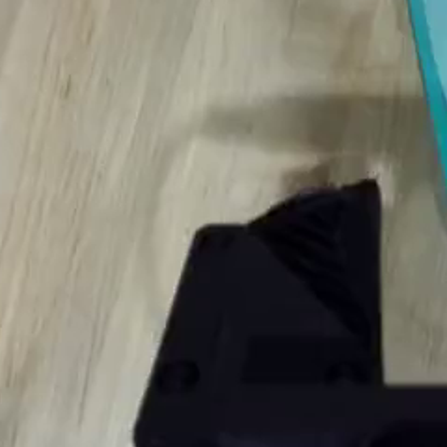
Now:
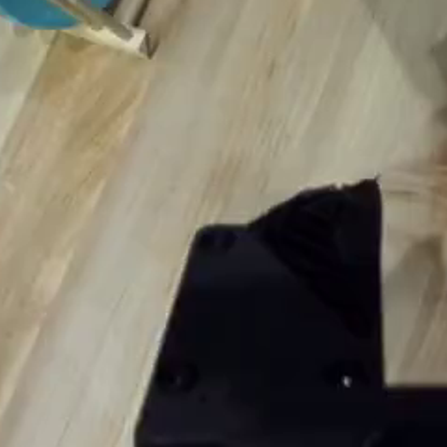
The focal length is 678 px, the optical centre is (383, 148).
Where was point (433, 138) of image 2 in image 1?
[276, 175]
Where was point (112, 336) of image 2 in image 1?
out of view
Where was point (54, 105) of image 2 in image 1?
out of view
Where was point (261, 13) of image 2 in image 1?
[44, 15]
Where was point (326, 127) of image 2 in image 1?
[147, 163]
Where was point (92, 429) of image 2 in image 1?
out of view
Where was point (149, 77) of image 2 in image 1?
out of view
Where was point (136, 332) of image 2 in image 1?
out of view
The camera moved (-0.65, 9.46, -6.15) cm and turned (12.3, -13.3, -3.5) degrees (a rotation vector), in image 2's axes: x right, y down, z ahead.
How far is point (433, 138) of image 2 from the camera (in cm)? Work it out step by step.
Same point in image 1: (276, 175)
Lens distortion: small
Corrected for the turn = (276, 175) rotated by (-12.3, 13.3, 3.5) degrees = (428, 322)
Shift in y = 322 - 138 = 184 px
Pixels from centre = 322 - 148 = 174 px
Depth = (focal length * move down - pixels from centre * move ahead) / shift = (678 * 9.46 - 174 * (-6.15)) / 184 = (6413.88 - (-1070.1)) / 184 = 7483.98 / 184 = 40.7 cm
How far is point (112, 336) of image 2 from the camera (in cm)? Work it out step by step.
Same point in image 1: out of view, so can't triangulate
Depth by eye ~ 42.7 cm
